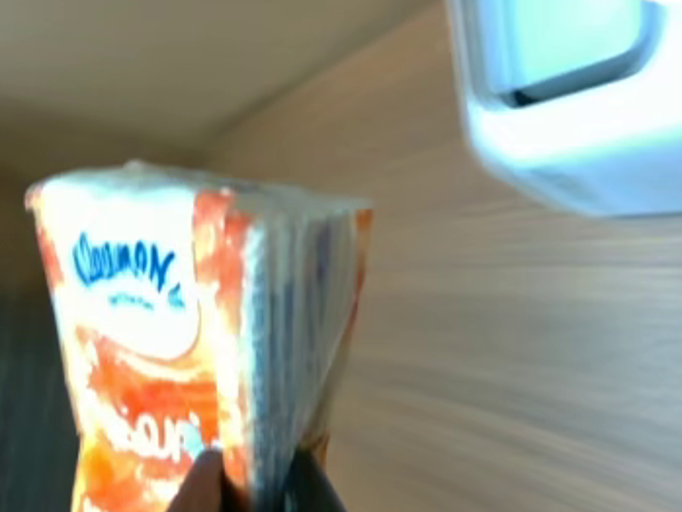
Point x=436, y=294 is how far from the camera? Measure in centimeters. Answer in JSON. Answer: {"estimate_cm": 34.8}
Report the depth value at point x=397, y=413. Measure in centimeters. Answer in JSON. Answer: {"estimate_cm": 35.7}
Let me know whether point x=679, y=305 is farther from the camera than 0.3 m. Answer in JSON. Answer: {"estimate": false}
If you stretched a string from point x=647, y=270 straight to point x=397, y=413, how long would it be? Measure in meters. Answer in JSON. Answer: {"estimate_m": 0.162}
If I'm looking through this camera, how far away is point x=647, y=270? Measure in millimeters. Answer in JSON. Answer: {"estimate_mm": 241}
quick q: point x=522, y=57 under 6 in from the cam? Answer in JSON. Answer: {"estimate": false}
